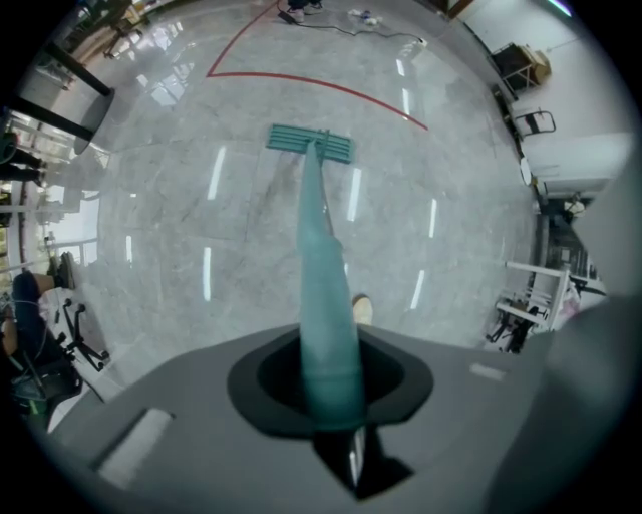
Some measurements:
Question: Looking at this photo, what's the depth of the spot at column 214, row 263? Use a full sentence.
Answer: The photo places the spot at column 214, row 263 at a depth of 0.485 m.

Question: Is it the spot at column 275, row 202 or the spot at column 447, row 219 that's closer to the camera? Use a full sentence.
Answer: Between the spot at column 275, row 202 and the spot at column 447, row 219, the one more in the foreground is the spot at column 275, row 202.

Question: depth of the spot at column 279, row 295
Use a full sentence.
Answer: The depth of the spot at column 279, row 295 is 0.554 m.

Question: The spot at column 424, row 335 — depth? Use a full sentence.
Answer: Relative to the camera, the spot at column 424, row 335 sits at a depth of 0.776 m.

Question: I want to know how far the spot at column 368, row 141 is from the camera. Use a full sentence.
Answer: Seen from the camera, the spot at column 368, row 141 lies at a depth of 0.531 m.

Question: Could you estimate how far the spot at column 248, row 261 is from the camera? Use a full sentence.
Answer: The spot at column 248, row 261 lies at roughly 0.511 m from the camera.

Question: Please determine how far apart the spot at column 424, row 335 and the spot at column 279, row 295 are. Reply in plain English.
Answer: Straight-line distance, the spot at column 424, row 335 to the spot at column 279, row 295: 0.918 m.

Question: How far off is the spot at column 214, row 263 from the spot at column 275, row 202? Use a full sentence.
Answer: The Euclidean distance from the spot at column 275, row 202 to the spot at column 214, row 263 measures 0.317 m.

